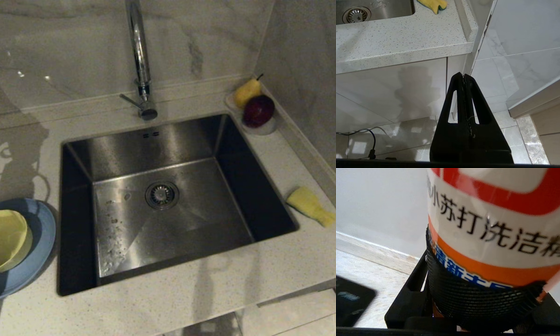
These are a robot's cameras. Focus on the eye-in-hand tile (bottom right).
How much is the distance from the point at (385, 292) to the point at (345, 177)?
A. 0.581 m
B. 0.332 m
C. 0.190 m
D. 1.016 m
C
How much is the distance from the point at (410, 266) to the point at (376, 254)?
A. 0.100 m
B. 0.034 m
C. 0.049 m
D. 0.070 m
D
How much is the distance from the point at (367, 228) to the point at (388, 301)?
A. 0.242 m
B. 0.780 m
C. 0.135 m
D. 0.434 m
C
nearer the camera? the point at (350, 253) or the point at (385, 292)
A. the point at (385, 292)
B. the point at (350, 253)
A
